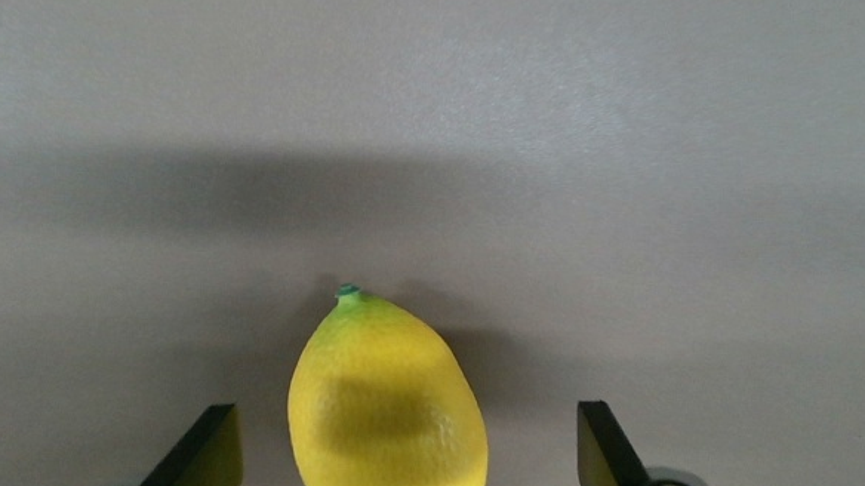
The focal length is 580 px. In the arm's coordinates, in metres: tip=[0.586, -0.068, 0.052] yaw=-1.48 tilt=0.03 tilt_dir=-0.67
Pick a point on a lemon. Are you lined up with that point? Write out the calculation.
Lemon: at (390, 427)
Where the gripper would land: (411, 398)
Gap right in the image ≈ -0.007 m
Gap up in the image ≈ -0.006 m
Image right, in the arm's axes = (cos(yaw), sin(yaw)) = (cos(-1.48), sin(-1.48)) = (0.091, -0.996)
Image up, in the arm's axes = (-sin(yaw), cos(yaw)) = (0.996, 0.091)
Move = gap right × image right + gap up × image up = -0.007 × (0.091, -0.996) + (-0.006) × (0.996, 0.091) = (-0.007, 0.006) m
Target = tip + move = (0.586, -0.068) + (-0.007, 0.006) = (0.579, -0.062) m
Length of the move = √((-0.007)² + 0.006²) = 0.009 m
Lined up (within 0.02 m)? 0.009 < 0.02, so yes
